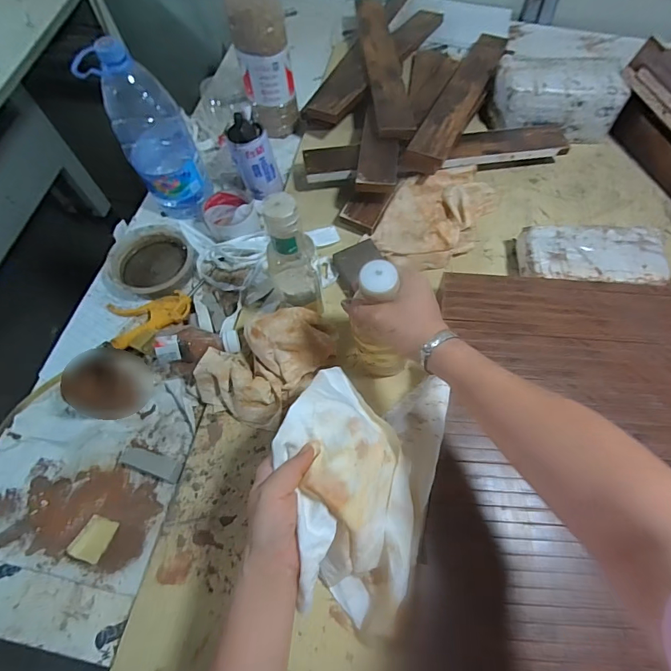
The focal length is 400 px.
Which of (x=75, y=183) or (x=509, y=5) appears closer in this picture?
(x=509, y=5)

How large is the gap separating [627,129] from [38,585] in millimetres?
1191

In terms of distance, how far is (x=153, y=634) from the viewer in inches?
17.53

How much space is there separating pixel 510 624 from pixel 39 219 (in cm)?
224.3

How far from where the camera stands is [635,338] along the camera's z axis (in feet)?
1.687

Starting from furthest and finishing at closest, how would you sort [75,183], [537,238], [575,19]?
1. [75,183]
2. [575,19]
3. [537,238]

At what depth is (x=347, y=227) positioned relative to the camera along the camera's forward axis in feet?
2.294

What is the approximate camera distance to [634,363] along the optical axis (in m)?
0.494

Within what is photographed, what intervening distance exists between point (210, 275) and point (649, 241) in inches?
27.20

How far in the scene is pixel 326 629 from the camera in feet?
1.417

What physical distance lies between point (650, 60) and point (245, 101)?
712 mm

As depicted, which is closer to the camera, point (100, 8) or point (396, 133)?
point (396, 133)

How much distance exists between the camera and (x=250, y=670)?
1.040 ft

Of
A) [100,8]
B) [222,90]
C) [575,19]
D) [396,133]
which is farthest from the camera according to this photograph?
[100,8]

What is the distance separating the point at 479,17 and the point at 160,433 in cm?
114.3

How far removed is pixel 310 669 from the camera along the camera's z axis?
16.45 inches

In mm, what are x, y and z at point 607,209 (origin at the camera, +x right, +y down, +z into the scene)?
(490, -223, 698)

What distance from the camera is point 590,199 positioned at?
2.340 ft

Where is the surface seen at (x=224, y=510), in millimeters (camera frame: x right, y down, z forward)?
(-138, 223, 501)

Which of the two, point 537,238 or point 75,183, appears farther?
point 75,183

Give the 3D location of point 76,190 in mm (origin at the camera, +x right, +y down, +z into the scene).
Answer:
(-996, -553, 1702)

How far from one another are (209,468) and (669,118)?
2.984 feet

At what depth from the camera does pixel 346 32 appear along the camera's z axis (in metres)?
1.022
